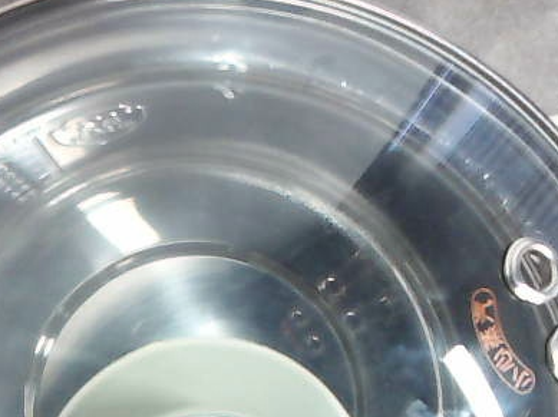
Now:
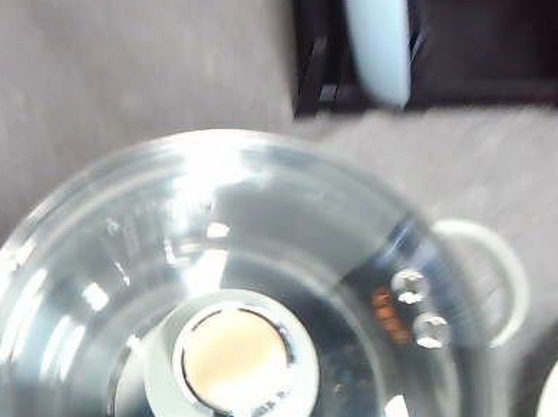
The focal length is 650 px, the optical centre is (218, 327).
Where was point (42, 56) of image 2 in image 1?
out of view
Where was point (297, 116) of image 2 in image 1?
out of view
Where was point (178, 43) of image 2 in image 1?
out of view
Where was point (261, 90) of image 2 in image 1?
out of view
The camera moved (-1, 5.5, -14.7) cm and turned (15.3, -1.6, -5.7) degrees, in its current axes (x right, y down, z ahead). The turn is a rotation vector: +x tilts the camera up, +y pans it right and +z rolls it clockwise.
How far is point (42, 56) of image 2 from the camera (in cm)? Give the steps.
Match in image 1: out of view, so can't triangulate
Depth ≈ 48.9 cm
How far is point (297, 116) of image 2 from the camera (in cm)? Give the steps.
Match in image 1: out of view, so can't triangulate
Depth ≈ 48.2 cm
